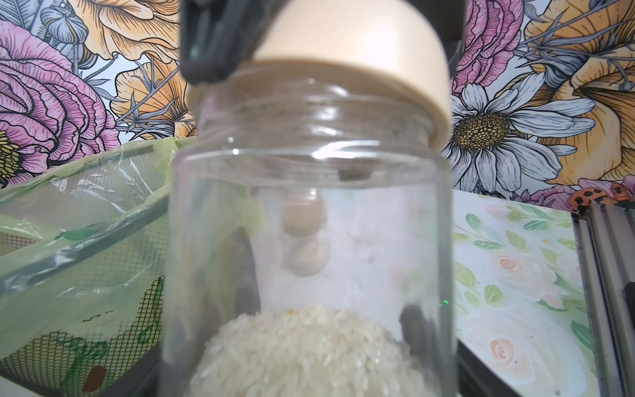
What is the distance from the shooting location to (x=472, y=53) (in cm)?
47.2

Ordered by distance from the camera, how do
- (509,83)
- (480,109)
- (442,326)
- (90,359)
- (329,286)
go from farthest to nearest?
(480,109)
(509,83)
(90,359)
(442,326)
(329,286)

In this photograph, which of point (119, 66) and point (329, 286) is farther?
point (119, 66)

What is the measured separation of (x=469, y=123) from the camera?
531 millimetres

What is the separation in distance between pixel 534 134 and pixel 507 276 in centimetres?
31.3

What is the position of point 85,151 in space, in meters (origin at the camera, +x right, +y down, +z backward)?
(-0.418, -0.070, -0.412)

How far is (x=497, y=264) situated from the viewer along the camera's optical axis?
0.373 m

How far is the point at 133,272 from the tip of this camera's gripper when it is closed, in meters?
0.124

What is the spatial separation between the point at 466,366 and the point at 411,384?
1.24 inches

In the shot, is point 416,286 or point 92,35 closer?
point 416,286

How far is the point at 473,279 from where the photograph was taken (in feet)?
1.169

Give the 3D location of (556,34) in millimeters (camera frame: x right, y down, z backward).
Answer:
(437, -261, -394)

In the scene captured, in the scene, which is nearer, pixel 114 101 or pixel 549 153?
pixel 114 101

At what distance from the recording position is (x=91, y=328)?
137 millimetres

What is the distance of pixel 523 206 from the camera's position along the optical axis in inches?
18.67

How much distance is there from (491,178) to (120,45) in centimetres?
85.8

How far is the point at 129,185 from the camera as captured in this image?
0.946ft

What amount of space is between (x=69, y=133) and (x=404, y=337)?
22.75 inches

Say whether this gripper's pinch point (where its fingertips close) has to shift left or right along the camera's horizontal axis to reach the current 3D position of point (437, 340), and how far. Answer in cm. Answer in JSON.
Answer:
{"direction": "right", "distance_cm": 4.0}

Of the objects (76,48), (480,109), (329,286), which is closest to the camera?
(329,286)

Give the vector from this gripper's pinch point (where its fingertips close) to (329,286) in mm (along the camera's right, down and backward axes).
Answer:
(6, -24, 28)

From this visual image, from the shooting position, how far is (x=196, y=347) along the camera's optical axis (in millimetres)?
85

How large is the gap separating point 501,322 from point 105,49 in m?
0.768

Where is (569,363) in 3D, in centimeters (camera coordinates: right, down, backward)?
(30.1, 18.7, -25.9)

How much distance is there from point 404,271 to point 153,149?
0.327 m

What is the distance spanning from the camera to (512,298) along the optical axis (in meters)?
0.326

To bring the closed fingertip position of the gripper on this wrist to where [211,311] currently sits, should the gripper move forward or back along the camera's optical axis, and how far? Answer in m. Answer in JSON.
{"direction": "back", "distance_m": 0.027}
